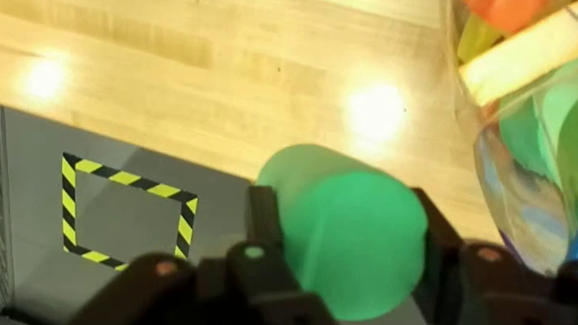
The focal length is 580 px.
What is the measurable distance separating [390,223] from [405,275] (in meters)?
0.014

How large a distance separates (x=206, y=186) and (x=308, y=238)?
64.38 inches

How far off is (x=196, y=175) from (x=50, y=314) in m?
1.044

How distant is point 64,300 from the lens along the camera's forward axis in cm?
221.1

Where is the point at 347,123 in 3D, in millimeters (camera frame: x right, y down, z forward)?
(47, -32, 478)

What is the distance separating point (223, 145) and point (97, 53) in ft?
0.447

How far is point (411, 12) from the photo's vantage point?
16.65 inches

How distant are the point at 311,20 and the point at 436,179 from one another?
168 mm

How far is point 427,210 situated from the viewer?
0.154m

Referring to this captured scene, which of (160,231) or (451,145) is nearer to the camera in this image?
(451,145)

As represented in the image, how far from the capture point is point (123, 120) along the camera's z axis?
0.523 metres

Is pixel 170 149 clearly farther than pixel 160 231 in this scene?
No

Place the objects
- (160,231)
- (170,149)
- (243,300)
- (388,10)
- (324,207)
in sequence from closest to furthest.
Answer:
(243,300)
(324,207)
(388,10)
(170,149)
(160,231)

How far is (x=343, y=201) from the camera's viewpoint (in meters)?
0.148

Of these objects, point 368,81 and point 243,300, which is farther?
point 368,81

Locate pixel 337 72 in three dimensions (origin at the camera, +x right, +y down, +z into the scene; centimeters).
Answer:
(3.8, -7.0, 45.8)

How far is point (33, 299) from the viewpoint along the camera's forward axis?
2252 millimetres

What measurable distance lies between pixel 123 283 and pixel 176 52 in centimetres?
39.0

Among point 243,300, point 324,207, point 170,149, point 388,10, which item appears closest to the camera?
point 243,300

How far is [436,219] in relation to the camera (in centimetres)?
15.0

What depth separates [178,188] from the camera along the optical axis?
5.874ft

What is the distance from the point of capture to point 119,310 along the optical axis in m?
0.101

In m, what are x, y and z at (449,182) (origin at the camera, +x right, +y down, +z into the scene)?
(0.130, 0.016, 0.487)
